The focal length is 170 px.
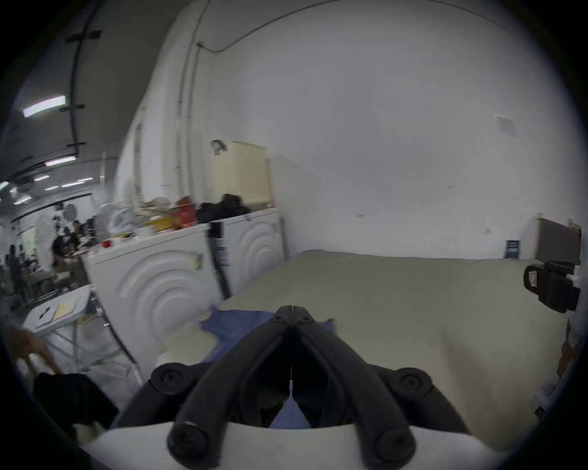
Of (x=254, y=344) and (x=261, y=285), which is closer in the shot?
(x=254, y=344)

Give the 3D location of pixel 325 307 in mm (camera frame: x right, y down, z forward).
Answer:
(117, 272, 613)

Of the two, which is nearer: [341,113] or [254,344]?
[254,344]

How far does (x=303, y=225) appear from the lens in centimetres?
145.4

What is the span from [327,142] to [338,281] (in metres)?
0.988

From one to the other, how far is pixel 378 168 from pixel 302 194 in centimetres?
63.3

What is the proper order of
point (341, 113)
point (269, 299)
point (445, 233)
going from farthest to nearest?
point (341, 113) → point (445, 233) → point (269, 299)

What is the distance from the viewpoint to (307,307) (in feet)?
2.065

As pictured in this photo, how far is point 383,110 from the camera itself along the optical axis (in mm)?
885

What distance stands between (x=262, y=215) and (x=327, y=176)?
580mm

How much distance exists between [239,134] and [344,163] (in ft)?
3.946

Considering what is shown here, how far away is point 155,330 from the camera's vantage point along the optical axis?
0.461m

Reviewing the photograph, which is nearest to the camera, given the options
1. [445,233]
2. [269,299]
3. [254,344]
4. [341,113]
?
[254,344]

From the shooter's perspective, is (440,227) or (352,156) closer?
(440,227)

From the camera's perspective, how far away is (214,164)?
60.49 inches

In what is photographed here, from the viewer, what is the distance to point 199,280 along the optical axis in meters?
0.670

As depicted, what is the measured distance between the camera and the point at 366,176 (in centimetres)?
108.7

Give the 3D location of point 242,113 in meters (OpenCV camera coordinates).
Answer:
(-0.560, -1.314, 1.517)

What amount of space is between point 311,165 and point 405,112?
0.818m

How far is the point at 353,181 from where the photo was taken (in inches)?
45.28

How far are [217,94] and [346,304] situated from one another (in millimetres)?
2667

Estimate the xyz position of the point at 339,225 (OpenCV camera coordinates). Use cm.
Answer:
(33.7, -7.7, 128.6)

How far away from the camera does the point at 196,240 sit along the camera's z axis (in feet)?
2.244
